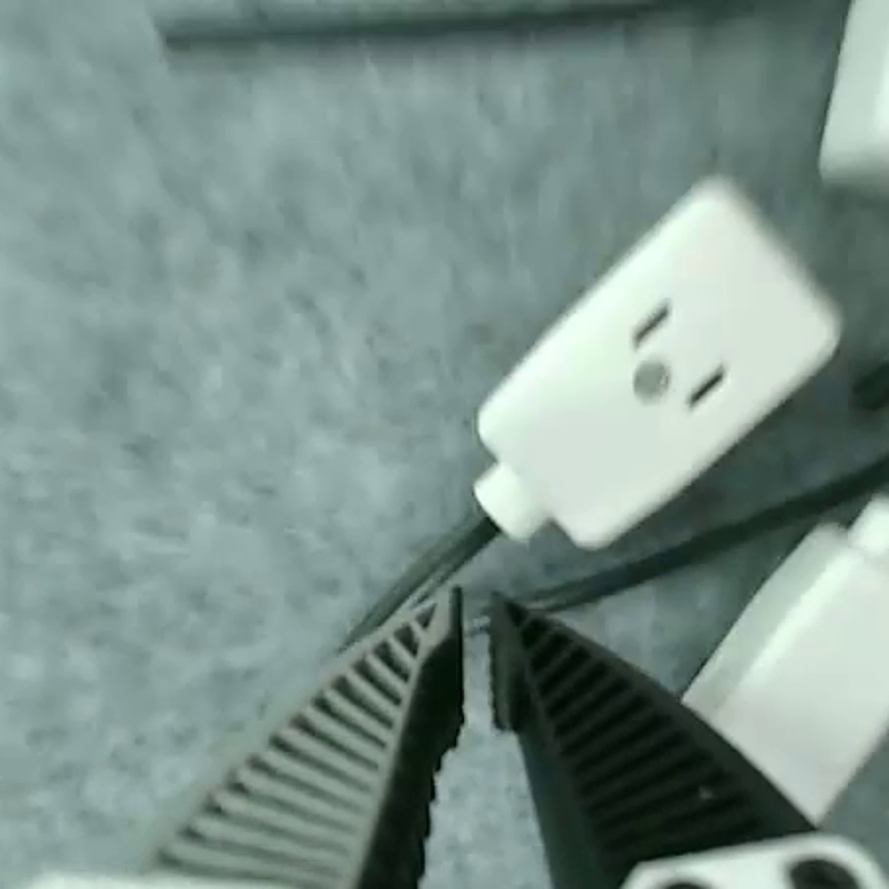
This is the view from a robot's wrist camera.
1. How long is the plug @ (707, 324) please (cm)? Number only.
5.8
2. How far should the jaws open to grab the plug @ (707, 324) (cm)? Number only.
3.1
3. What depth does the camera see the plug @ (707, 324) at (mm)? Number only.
127
